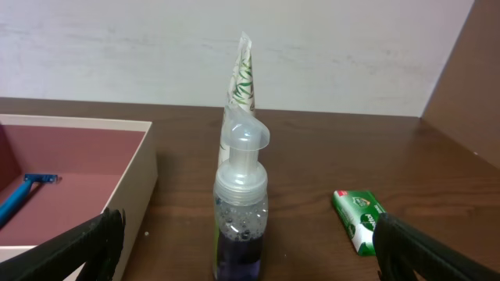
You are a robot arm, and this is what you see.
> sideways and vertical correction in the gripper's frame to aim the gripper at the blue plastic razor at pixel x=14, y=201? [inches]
Move the gripper 10.9 inches to the left and 4.7 inches down.
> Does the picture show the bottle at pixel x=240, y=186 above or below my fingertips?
In the picture, the bottle at pixel x=240, y=186 is above the fingertips.
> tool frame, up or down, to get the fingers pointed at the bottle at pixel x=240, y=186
For pointing at the bottle at pixel x=240, y=186, the required vertical shift in the gripper's frame is down.
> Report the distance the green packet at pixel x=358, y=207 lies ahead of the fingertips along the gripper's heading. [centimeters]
About 18.3 centimeters, forward only.
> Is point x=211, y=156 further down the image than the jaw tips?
No.
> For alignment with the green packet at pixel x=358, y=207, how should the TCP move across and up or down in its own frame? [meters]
The sideways and vertical offset from the gripper's axis to the green packet at pixel x=358, y=207 is 0.138 meters to the right and 0.138 meters down.
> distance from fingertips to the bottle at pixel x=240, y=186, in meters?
0.089 meters.
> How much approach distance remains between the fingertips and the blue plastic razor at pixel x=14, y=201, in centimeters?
Approx. 16.6 centimeters.
